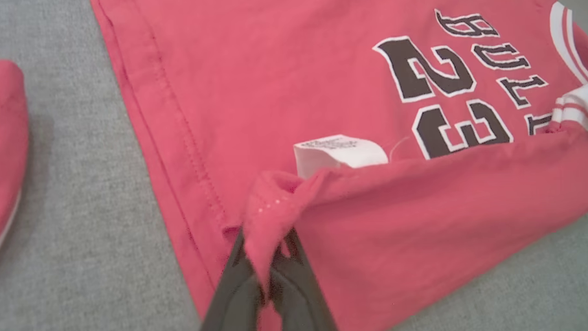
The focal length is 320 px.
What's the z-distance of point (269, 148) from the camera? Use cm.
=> Depth: 15.0 centimetres.
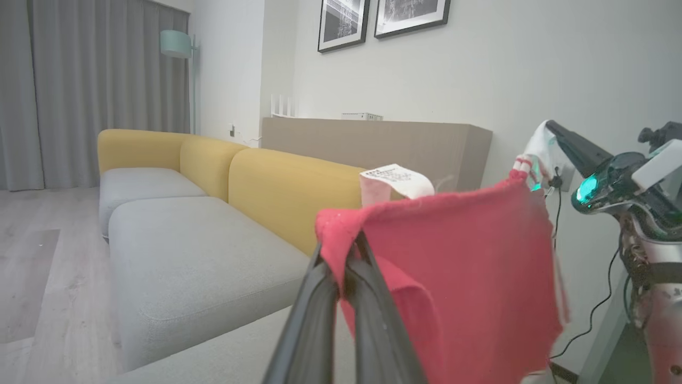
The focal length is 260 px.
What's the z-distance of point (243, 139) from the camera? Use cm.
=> Depth: 221.2 centimetres.
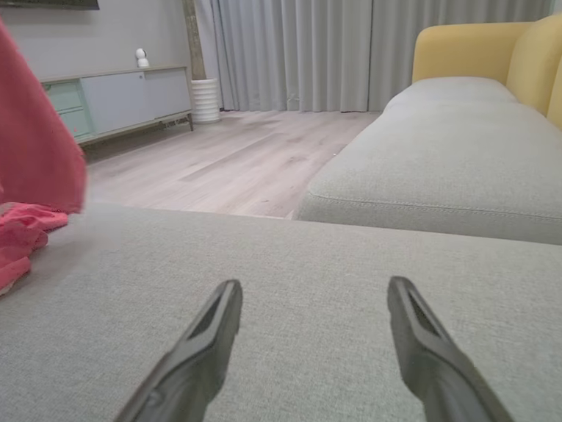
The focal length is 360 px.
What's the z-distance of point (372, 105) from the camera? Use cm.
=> Depth: 376.0 centimetres.
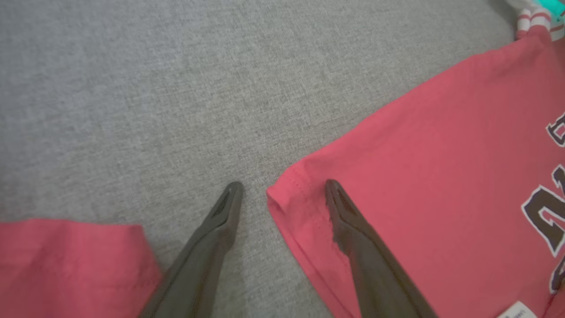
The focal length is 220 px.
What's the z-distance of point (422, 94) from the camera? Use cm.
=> Depth: 13.0 centimetres.
